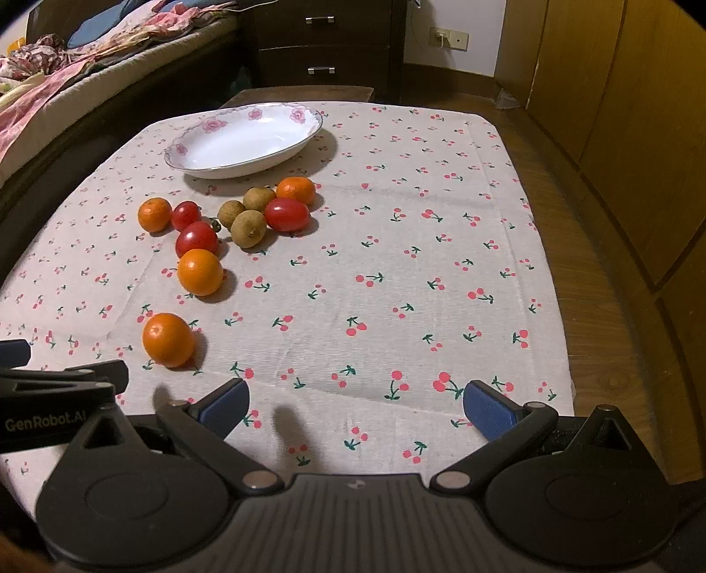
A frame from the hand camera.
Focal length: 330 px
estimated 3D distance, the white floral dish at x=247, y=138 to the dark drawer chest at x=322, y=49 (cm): 83
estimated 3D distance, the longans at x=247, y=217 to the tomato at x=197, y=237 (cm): 4
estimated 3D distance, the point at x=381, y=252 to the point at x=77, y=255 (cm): 32
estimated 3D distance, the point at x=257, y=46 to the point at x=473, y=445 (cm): 126
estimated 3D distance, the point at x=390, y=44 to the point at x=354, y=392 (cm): 114
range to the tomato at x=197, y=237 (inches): 9
